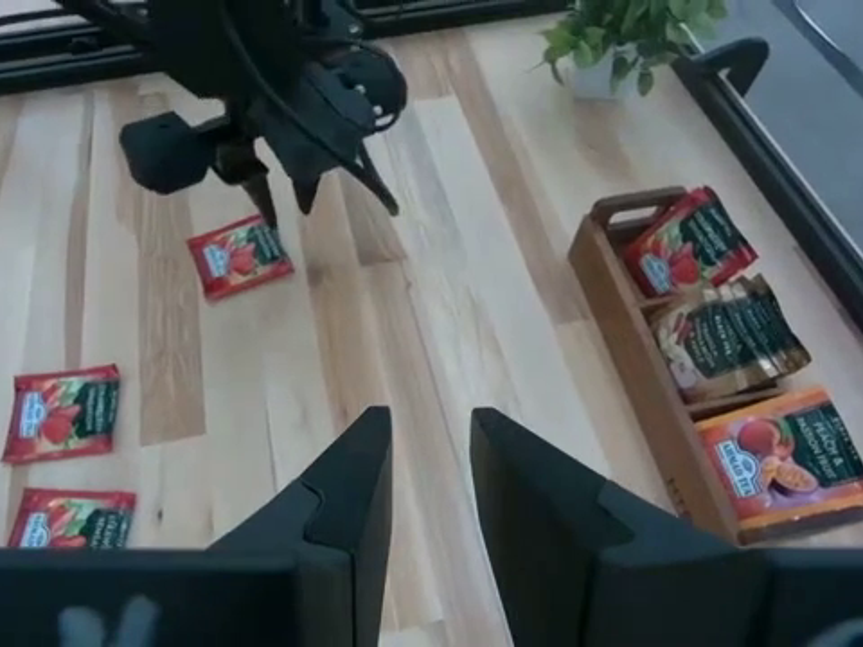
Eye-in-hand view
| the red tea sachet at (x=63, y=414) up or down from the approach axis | down |
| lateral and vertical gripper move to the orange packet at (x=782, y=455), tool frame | 22.1 centimeters right, 12.9 centimeters down |
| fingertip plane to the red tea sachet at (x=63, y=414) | 26.4 centimeters |
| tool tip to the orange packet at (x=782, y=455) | 31.8 centimeters |
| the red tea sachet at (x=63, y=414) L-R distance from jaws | 23.1 centimeters left |
